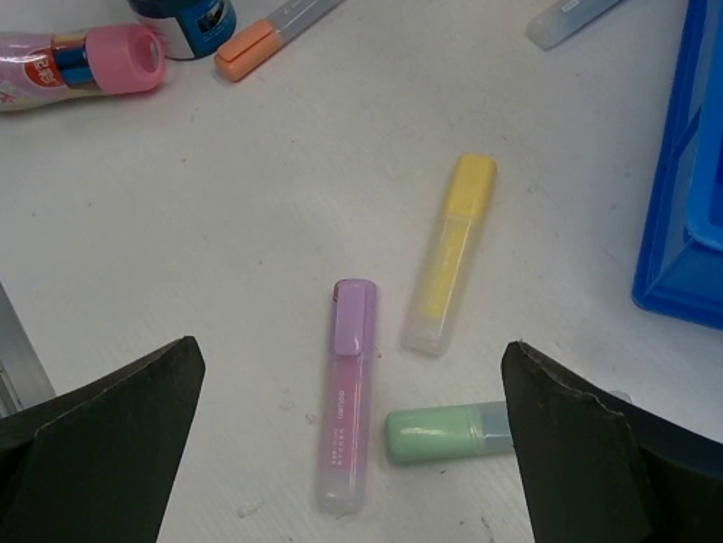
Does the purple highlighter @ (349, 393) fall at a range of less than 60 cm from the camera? yes
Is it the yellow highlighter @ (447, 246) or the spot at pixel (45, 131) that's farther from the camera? The spot at pixel (45, 131) is further away.
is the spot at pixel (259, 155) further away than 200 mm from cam yes
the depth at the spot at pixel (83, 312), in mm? About 334 mm from the camera.
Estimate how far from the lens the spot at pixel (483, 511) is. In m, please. I'd estimate 0.260 m.
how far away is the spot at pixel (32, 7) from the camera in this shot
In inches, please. About 18.0 in from the camera.
